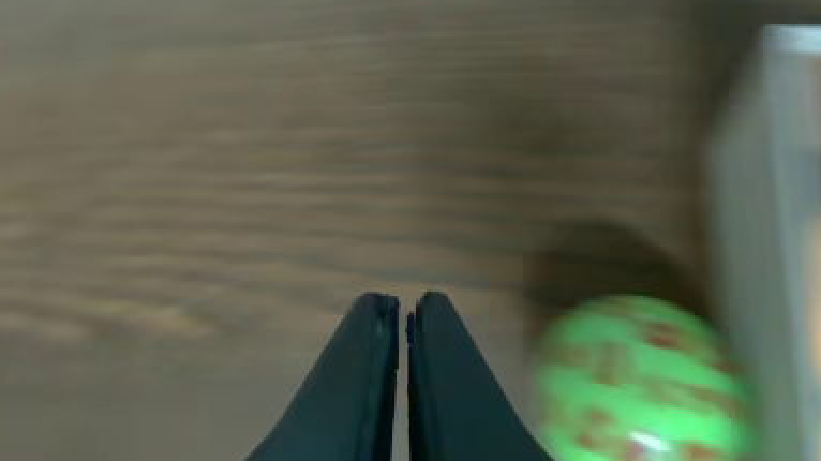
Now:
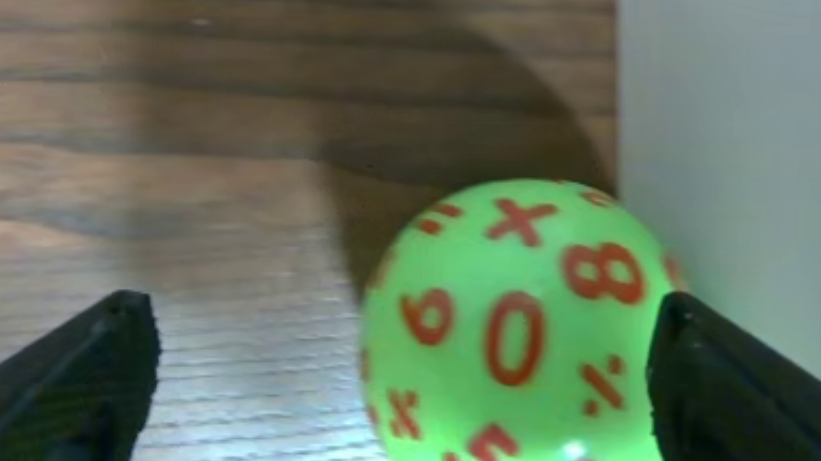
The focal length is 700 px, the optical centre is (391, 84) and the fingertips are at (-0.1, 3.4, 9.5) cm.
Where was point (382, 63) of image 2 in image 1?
[561, 236]
